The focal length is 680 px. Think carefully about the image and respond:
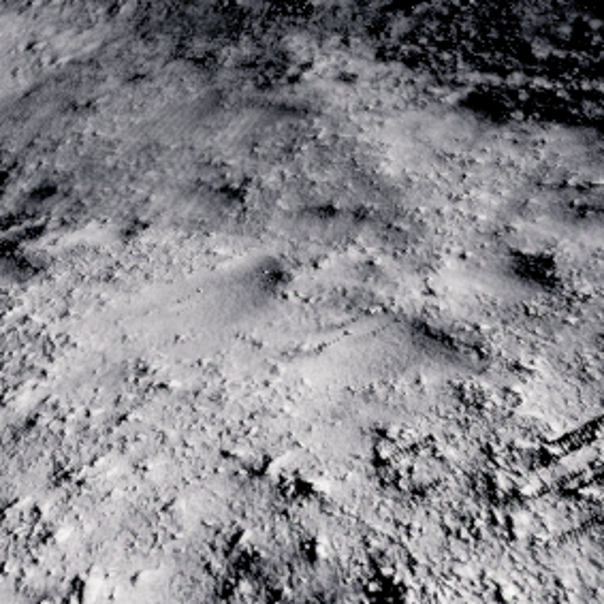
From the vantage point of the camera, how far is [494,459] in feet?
9.46

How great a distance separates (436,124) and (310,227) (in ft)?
7.80

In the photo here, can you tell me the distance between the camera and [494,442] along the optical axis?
9.83 ft

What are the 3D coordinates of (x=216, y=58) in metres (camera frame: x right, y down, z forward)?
(-1.32, -3.87, 12.24)

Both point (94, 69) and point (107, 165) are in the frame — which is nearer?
point (107, 165)

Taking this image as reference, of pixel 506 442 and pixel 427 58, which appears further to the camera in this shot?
pixel 427 58

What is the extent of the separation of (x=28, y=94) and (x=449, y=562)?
40.6 ft

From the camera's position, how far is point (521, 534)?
2445 millimetres

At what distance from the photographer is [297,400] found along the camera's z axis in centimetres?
351

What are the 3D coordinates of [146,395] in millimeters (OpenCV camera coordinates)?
(-831, 537, 3777)

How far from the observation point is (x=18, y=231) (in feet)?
25.3

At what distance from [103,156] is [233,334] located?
589 cm

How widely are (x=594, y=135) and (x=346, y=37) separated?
608 centimetres

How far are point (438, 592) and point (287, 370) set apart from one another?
1.78 m

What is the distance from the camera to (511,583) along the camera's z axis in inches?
87.9

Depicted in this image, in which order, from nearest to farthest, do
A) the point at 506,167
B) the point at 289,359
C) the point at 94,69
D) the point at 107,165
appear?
1. the point at 289,359
2. the point at 506,167
3. the point at 107,165
4. the point at 94,69

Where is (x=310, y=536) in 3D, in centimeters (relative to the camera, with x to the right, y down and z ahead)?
(4, 93, 257)

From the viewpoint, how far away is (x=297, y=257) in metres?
5.66

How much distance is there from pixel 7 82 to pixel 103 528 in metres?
12.6

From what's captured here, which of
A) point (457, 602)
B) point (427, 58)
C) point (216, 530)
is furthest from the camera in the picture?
point (427, 58)

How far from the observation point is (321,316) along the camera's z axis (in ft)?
14.6

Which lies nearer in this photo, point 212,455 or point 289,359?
point 212,455

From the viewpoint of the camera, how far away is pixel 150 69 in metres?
12.5
